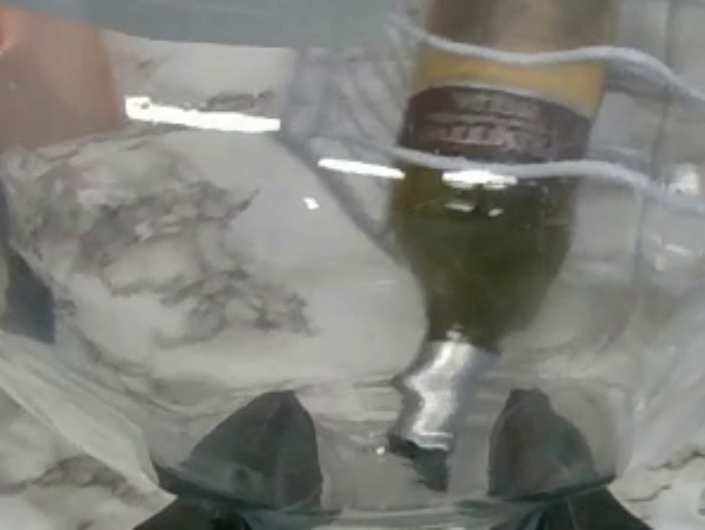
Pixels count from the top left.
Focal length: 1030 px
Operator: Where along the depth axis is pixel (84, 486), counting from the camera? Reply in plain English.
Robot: The z-distance from the camera to pixel (84, 486) is 40 centimetres.
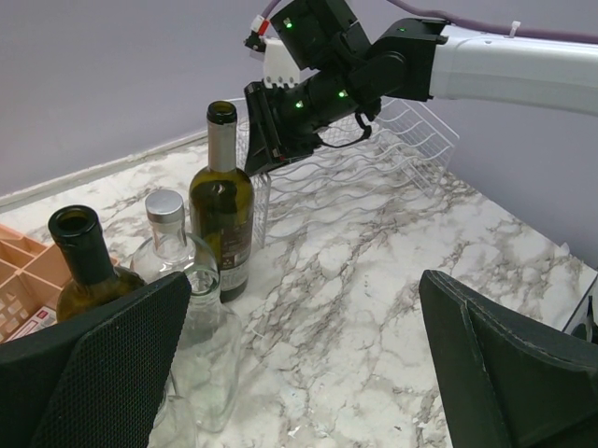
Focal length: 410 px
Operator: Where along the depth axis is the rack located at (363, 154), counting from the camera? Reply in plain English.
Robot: The z-distance from the camera to the rack located at (363, 154) is 87 centimetres.
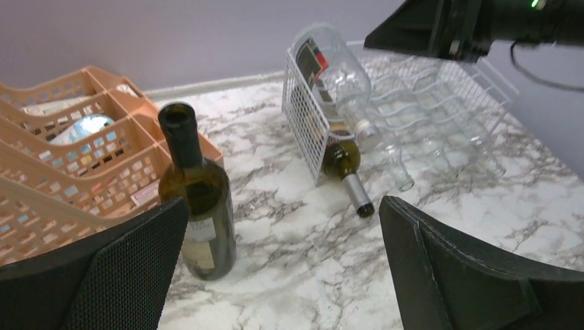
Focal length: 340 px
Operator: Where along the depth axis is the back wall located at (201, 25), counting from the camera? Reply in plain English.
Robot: The z-distance from the camera to the back wall located at (201, 25) is 65 centimetres.
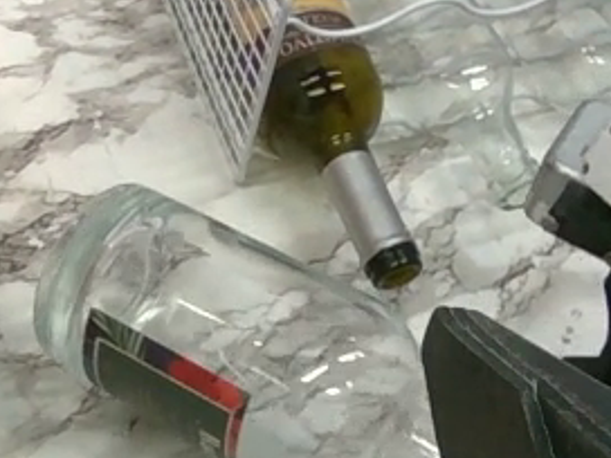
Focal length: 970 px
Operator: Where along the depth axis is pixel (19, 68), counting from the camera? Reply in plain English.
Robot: The z-distance from the camera to pixel (19, 68) is 57 centimetres.
